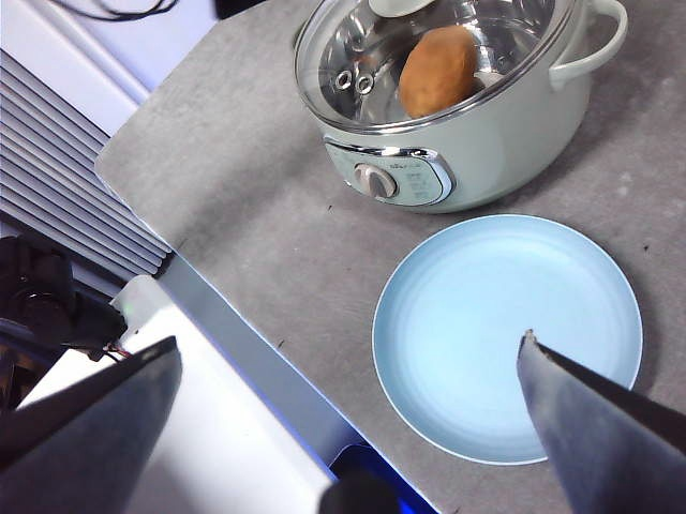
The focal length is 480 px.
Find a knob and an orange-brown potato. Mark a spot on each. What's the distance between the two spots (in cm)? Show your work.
Knob: at (377, 184), depth ≈ 41.3 cm
Orange-brown potato: at (436, 77), depth ≈ 41.9 cm
Difference in the image plane ≈ 10.6 cm
Depth difference = 41.9 − 41.3 = 0.6 cm
Straight-line distance = √(difference in the image plane² + depth difference²) = √(10.6² + 0.6²) = 10.6 cm
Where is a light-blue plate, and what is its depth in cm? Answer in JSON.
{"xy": [494, 277], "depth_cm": 41.3}
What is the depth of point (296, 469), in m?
0.42
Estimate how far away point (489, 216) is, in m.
0.42
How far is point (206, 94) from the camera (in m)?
0.75
